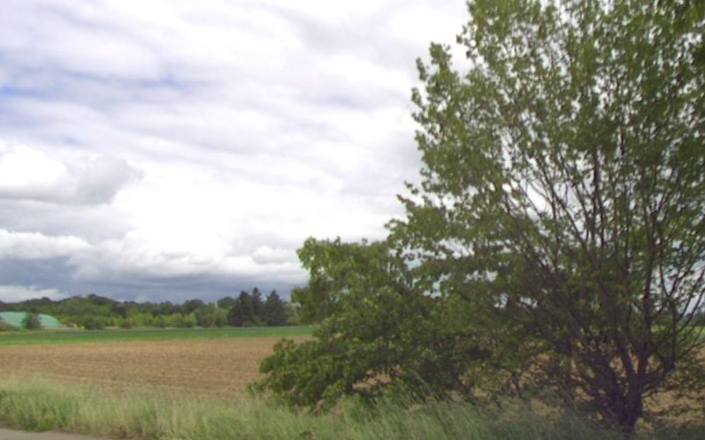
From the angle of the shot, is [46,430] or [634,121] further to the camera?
[46,430]

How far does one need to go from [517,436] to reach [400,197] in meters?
7.56

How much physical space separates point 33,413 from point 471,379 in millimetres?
7391

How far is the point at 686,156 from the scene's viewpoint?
41.3ft

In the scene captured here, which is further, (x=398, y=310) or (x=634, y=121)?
(x=398, y=310)

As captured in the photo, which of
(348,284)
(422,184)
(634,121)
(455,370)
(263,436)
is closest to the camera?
(263,436)

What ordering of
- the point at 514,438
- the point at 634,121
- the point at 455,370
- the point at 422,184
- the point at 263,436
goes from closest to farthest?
the point at 514,438 < the point at 263,436 < the point at 634,121 < the point at 455,370 < the point at 422,184

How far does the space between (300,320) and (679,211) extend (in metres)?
6.45

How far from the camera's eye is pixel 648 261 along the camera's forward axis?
14912mm

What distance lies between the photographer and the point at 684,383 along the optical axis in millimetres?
15257

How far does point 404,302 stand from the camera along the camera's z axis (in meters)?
15.2

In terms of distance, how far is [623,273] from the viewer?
13.8m

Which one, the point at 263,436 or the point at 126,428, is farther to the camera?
the point at 126,428

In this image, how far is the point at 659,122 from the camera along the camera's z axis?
39.2ft

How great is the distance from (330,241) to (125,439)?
202 inches

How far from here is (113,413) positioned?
518 inches

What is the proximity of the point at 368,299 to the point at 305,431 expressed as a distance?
4369 millimetres

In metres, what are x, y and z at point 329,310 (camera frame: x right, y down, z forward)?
(-0.36, 1.48, 14.73)

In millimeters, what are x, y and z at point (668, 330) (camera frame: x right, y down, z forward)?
(4999, 1701, 13526)

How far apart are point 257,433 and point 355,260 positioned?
6.15m

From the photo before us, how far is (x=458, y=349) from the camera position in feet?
49.9

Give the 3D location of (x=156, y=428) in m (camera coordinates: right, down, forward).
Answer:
(-2.71, 2.82, 12.28)

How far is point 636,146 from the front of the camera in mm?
12491
